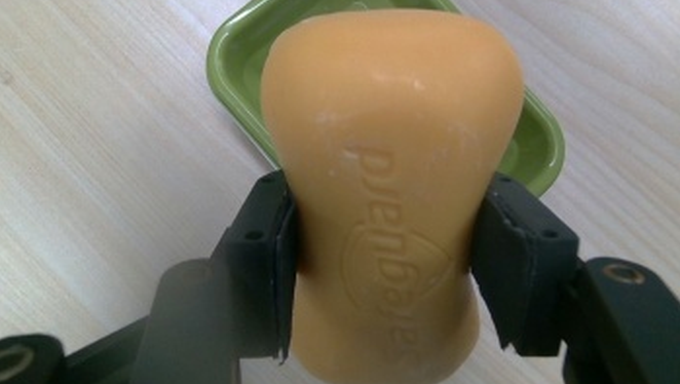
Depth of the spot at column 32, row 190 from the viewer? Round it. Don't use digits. Seven inches
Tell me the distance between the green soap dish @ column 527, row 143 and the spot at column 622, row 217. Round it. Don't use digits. Three inches
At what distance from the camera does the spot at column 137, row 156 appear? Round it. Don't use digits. Eight inches
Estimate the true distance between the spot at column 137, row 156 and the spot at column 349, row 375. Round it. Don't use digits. Six inches
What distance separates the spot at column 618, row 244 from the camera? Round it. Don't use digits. Eight inches
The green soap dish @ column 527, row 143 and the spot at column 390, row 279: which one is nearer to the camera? The spot at column 390, row 279
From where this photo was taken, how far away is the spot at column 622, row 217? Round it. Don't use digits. Eight inches
